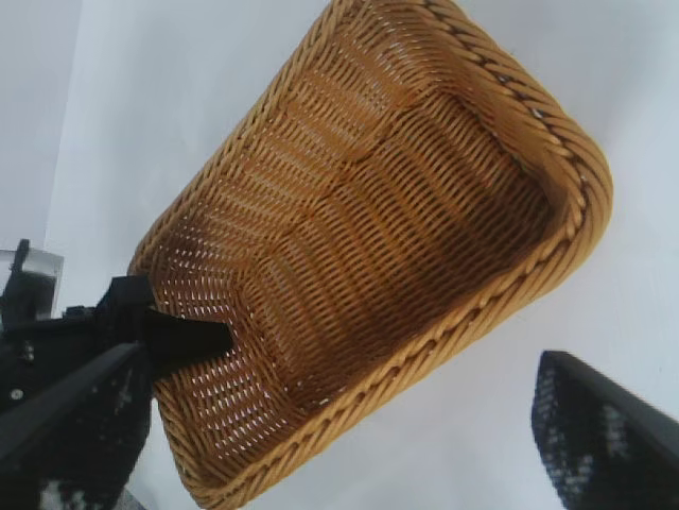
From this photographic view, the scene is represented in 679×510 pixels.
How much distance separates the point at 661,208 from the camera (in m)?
0.269

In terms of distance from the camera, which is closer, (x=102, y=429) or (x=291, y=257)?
(x=102, y=429)

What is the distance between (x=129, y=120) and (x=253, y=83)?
0.179m

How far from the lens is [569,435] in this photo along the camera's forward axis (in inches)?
4.19

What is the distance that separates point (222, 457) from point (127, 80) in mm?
409

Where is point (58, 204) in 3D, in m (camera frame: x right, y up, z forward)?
(-0.328, 0.046, 0.636)

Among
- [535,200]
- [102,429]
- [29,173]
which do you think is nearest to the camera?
[102,429]

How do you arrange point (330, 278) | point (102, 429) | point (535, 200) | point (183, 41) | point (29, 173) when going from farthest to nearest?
point (29, 173) → point (183, 41) → point (330, 278) → point (535, 200) → point (102, 429)

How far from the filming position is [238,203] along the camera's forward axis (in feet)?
1.195

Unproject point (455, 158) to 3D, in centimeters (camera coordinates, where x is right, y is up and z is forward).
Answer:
(6.7, 5.1, 32.4)

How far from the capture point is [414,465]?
1.106 feet

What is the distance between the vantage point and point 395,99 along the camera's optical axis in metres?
0.342

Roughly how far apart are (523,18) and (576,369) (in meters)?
0.262

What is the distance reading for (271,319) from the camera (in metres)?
0.402

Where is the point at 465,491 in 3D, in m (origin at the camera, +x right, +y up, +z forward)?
(0.071, -0.142, 0.317)

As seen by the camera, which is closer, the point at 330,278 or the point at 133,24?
the point at 330,278

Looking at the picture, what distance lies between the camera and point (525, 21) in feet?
1.026

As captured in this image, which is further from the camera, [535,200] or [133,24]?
[133,24]

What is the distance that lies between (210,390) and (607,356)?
235 millimetres

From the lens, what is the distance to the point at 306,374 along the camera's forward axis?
38.0 centimetres

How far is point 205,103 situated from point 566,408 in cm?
43.9

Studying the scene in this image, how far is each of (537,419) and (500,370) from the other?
0.195 m

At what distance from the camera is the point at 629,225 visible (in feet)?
0.902
